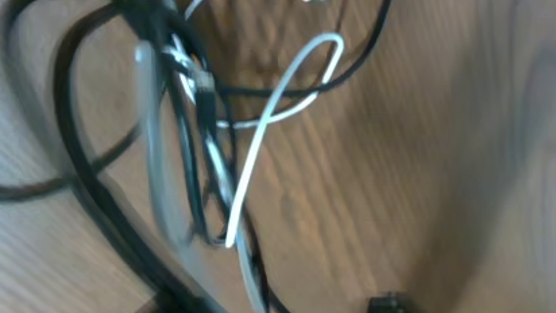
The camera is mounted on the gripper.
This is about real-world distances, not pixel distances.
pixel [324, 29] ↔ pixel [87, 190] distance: 16.5 cm.
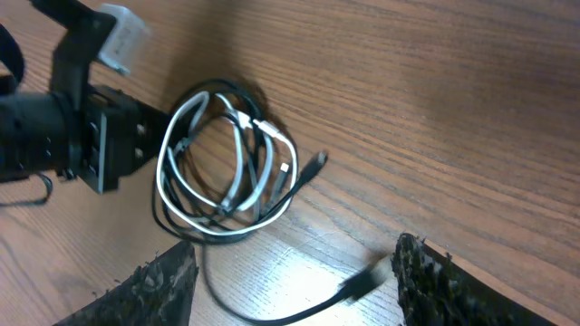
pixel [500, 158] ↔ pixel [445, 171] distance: 3.4 cm.
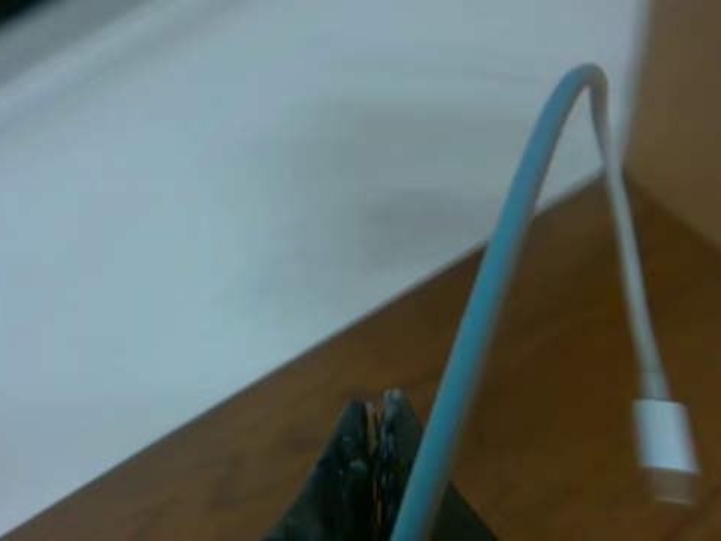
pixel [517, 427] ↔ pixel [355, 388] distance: 16.4 cm.
